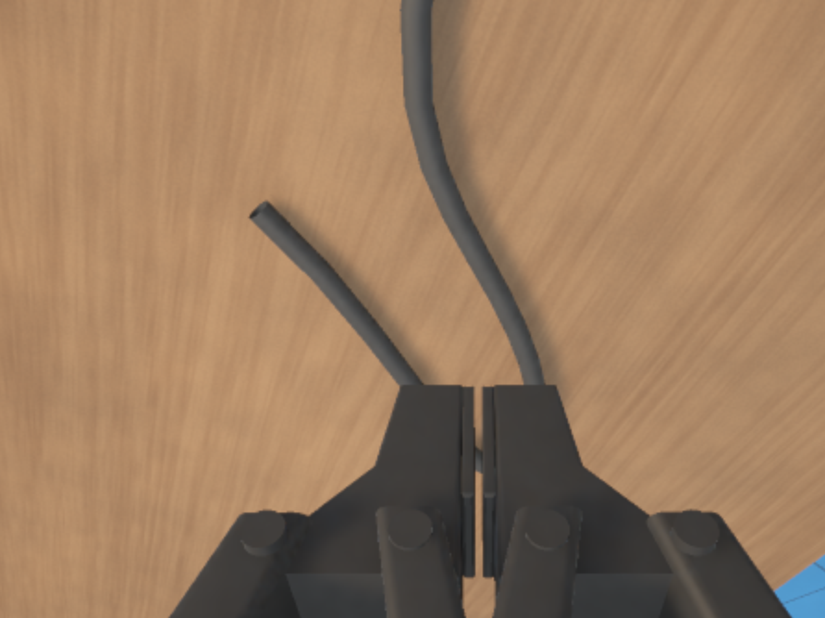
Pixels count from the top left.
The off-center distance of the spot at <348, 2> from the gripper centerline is three centimetres to the left.
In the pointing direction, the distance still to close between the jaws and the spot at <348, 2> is ten centimetres.
